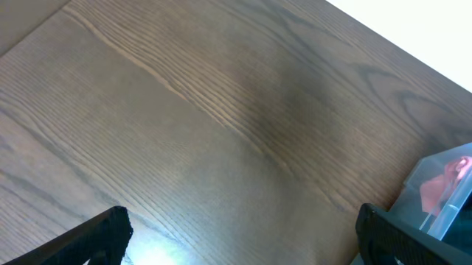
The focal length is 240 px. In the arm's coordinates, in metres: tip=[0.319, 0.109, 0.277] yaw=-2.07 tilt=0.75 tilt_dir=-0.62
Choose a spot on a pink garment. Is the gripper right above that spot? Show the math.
Pink garment: at (443, 183)
Going straight down, the gripper lands at: (214, 206)
Gap right in the picture ≈ 0.296 m
Gap up in the picture ≈ 0.032 m
Picture right, in the arm's axes = (cos(yaw), sin(yaw)) = (cos(-2.07), sin(-2.07)) = (-0.479, -0.878)
Picture up, in the arm's axes = (-sin(yaw), cos(yaw)) = (0.878, -0.479)
Move = gap right * picture right + gap up * picture up = 0.296 * (-0.479, -0.878) + 0.032 * (0.878, -0.479) = (-0.114, -0.275) m
Goal = tip + move = (0.319, 0.109) + (-0.114, -0.275) = (0.205, -0.166) m
Length of the move = sqrt((-0.114)^2 + (-0.275)^2) = 0.298 m
Lined up (within 0.02 m)? 0.298 >= 0.02, so no
